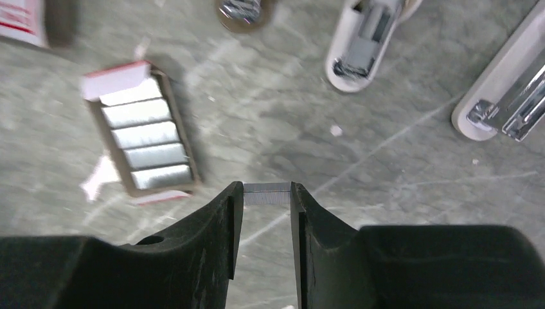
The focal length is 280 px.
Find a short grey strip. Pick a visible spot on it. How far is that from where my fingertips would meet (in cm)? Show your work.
Where the fingertips would meet: pixel (266, 188), depth ~ 14.9 cm
Short grey strip: pixel (261, 193), depth ~ 15.2 cm
Forward = object depth - fingertip depth = 15.2 - 14.9 = 0.3 cm
Right of the fingertips ~ -0.3 cm
Down from the fingertips ~ 0.3 cm
Straight-line distance = sqrt(forward**2 + right**2 + down**2) = sqrt(0.3**2 + (-0.3)**2 + 0.3**2) = 0.5 cm
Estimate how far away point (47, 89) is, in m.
0.15
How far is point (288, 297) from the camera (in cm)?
22.8
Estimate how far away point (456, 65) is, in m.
0.16
